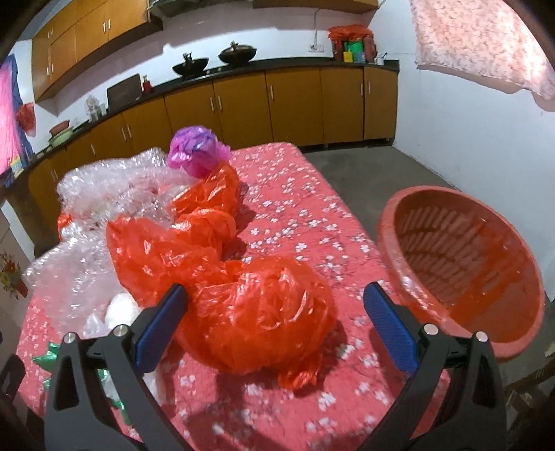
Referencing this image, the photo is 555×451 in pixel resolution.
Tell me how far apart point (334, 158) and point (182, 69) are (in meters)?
1.427

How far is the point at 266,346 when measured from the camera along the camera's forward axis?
8.8 centimetres

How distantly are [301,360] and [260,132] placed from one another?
64.06 inches

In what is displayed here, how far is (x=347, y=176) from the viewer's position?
4.365 feet

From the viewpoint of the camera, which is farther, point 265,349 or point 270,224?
point 270,224

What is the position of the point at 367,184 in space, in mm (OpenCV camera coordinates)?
(573, -259, 1236)

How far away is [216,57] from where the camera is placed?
4.757 ft

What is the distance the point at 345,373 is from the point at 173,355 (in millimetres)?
126

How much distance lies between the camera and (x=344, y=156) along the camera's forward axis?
158.8 centimetres

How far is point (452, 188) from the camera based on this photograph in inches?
43.55

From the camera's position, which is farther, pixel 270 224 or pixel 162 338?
pixel 270 224

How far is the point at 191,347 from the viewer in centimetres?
9.5

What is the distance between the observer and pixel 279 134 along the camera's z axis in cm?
155.3

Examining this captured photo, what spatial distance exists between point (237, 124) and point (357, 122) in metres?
0.989

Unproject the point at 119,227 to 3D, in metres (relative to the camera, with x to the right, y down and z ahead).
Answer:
(-0.103, 0.001, 0.112)

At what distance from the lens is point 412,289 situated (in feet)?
0.461

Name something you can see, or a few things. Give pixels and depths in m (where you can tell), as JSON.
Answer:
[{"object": "red basket", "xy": [465, 264]}, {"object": "long red plastic bag", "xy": [257, 309], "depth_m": 0.093}, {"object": "pink curtain", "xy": [486, 45]}, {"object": "purple ball", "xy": [198, 149], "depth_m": 0.201}]

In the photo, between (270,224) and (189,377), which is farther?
(270,224)
